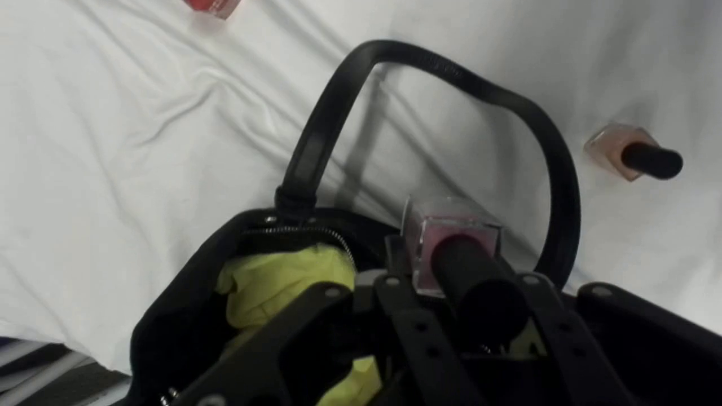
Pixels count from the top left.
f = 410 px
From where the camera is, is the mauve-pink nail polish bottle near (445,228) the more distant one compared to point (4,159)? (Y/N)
N
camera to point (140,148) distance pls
About 37.5 centimetres
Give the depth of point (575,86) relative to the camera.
About 29.9 centimetres
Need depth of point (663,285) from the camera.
About 32.2 centimetres
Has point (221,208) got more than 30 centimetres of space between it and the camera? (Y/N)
Y
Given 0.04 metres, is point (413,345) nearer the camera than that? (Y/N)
N
